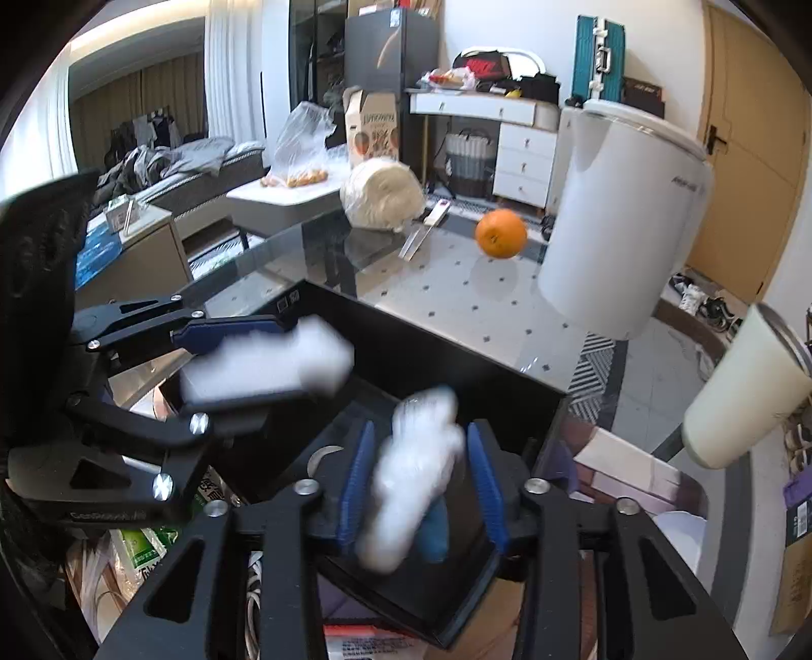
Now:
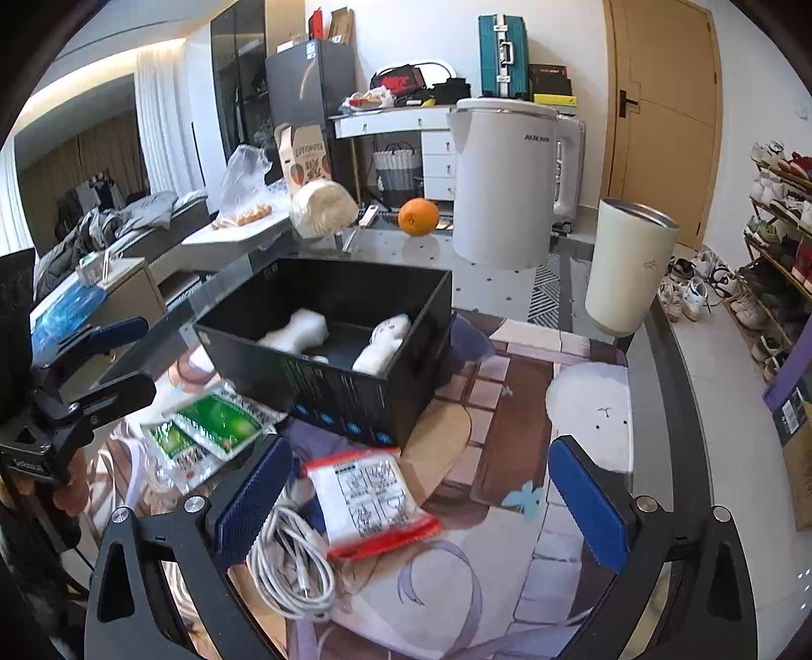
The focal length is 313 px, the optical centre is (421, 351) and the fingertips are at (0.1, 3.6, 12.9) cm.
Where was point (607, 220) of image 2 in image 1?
[754, 340]
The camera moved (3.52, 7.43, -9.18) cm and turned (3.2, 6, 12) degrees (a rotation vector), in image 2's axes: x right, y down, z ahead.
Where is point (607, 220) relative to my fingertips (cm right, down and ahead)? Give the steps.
Match in image 1: (754, 340)
Lens distortion: large, but it mostly cancels out here
Corrected for the turn = (754, 340) rotated by (-3.2, -6, -12) degrees = (683, 299)
Shift in y = 299 - 220 = 79 px
Pixels from centre = 299 - 351 = -52 px
Depth = (focal length · move down - pixels from centre · move ahead) / shift = (313 · 7.43 - (-52) · (-9.18)) / 79 = (2325.59 - 477.36) / 79 = 1848.23 / 79 = 23.4 cm
Right of the camera ≈ 17.4 cm
Down from the camera ≈ -12.2 cm
From the fingertips = (right, down, depth) - fingertips = (17.4, -12.2, 23.4) - (0.1, 3.6, 12.9) = (17.3, -15.8, 10.5) cm
Would the fingertips close on that exact spot? no
